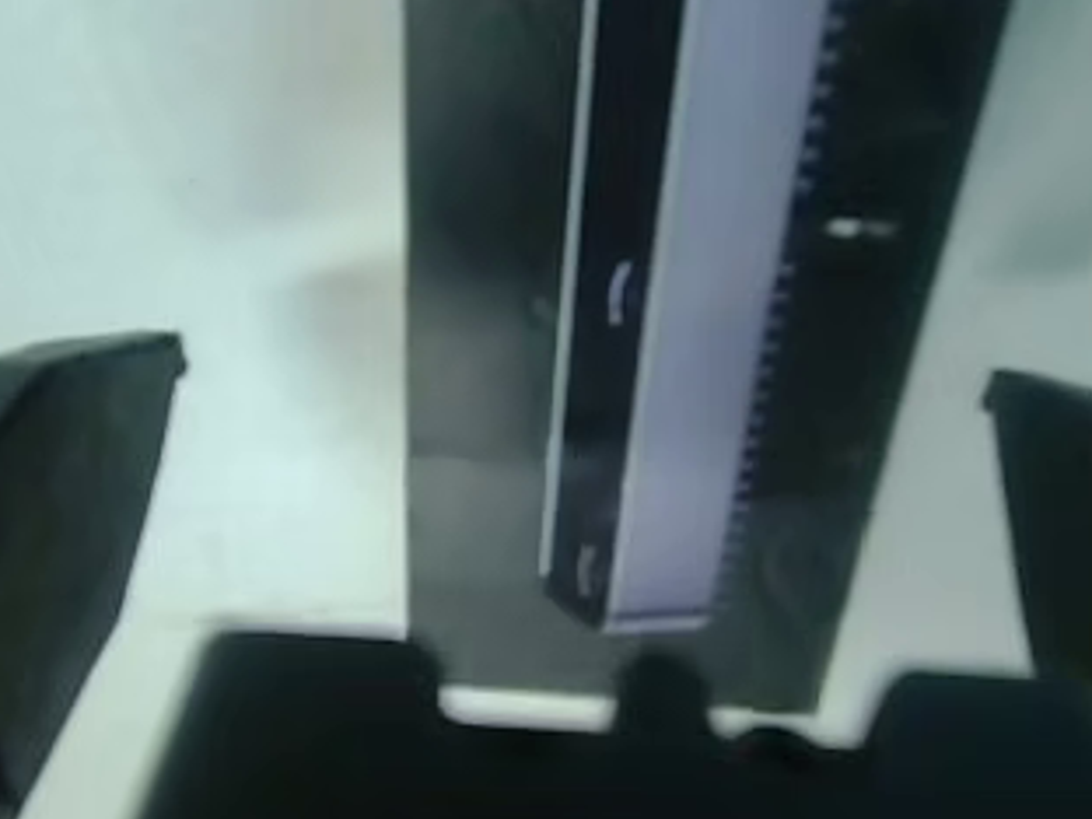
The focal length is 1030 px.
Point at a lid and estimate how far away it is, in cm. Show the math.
Pixel: (729, 180)
Opposite edges: (573, 193), (791, 223)
Apparent size = sqrt((791 - 573)**2 + (223 - 193)**2) = 220 px
Physical size ~ 2.2 cm
Depth = focal length * physical size / apparent size = 1030 * 2.2 / 220 = 10.3 cm
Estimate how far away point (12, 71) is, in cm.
11.5
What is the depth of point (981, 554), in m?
0.15
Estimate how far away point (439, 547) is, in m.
0.12
